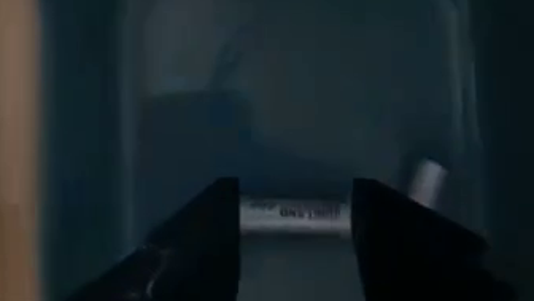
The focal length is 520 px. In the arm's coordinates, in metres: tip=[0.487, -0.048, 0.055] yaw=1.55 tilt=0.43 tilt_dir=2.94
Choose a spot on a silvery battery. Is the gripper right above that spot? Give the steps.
Silvery battery: at (290, 214)
Going straight down, the gripper lands at: (262, 179)
Gap right in the picture: about 0.009 m
Gap up in the picture: about -0.011 m
Picture right, in the arm's axes = (cos(yaw), sin(yaw)) = (cos(1.55), sin(1.55)) = (0.021, 1.000)
Picture up, in the arm's axes = (-sin(yaw), cos(yaw)) = (-1.000, 0.021)
Move = gap right * picture right + gap up * picture up = 0.009 * (0.021, 1.000) + (-0.011) * (-1.000, 0.021) = (0.011, 0.009) m
Target = tip + move = (0.487, -0.048) + (0.011, 0.009) = (0.498, -0.039) m
Length of the move = sqrt(0.011^2 + 0.009^2) = 0.014 m
Lined up (within 0.02 m)? 0.014 < 0.02, so yes
